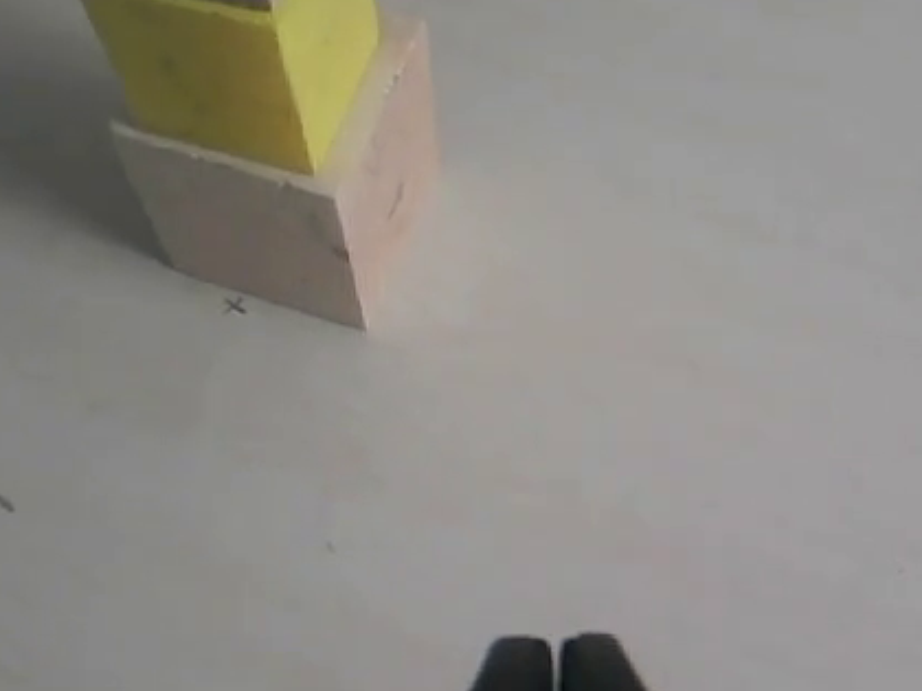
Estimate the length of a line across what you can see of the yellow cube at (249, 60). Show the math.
Actual size ~ 7.8 cm
Edge pixels: (122, 76), (375, 45)
Apparent size = sqrt((375 - 122)**2 + (76 - 45)**2) = 255 px
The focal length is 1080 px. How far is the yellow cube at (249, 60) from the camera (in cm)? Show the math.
Distance from the camera = focal length * actual size / apparent size = 1080 * 7.8 / 255 = 33.0 cm
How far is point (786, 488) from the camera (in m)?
0.390
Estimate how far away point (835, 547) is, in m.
0.381
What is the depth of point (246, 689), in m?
0.353
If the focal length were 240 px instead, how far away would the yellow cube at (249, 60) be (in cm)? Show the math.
Distance from the camera = focal length * actual size / apparent size = 240 * 7.8 / 255 = 7.3 cm
